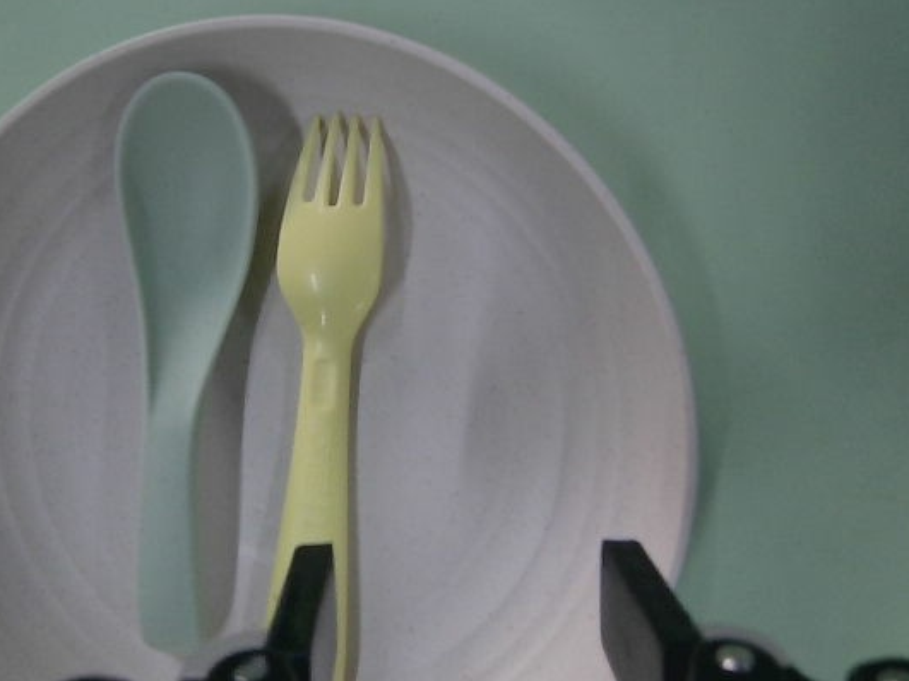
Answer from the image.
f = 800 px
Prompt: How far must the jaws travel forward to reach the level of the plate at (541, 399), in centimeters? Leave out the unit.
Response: 4.4

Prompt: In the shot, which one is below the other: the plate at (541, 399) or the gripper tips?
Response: the gripper tips

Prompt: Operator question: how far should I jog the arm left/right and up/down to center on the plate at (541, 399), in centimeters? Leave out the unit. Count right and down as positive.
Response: +2.2, -2.8

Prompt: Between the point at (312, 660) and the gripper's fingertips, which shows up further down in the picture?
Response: the point at (312, 660)

